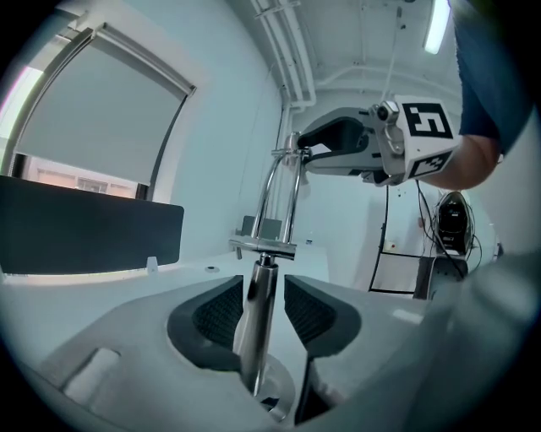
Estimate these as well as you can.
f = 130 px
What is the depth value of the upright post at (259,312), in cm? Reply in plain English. Somewhere near 10.5 centimetres.
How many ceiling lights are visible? Just one
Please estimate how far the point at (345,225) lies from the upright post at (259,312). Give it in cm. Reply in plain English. About 162.6 centimetres, straight-line.
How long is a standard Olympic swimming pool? 50 metres
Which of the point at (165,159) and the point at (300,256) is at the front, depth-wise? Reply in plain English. The point at (165,159) is the nearer one.
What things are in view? There are two grippers, a shiny metal object, a window with a shade, a dark panel, a ceiling light, pipes, cables and part of a person's arm.
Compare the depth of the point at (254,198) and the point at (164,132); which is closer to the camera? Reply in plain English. It's the point at (164,132).
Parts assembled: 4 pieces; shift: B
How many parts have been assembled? 4 pieces have been assembled.
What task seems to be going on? Two grippers seem to be handling a shiny metal object with rods above a white table.
